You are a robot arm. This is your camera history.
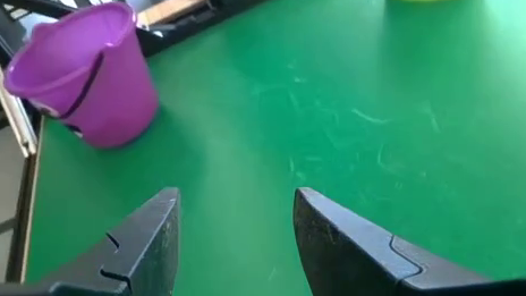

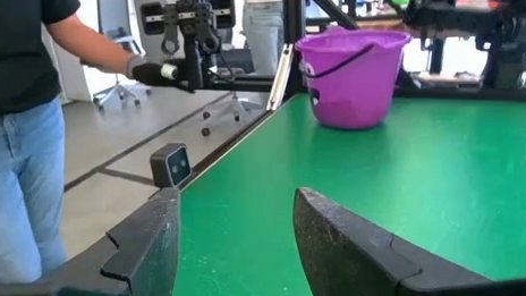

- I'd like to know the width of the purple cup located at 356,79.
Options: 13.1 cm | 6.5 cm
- 13.1 cm
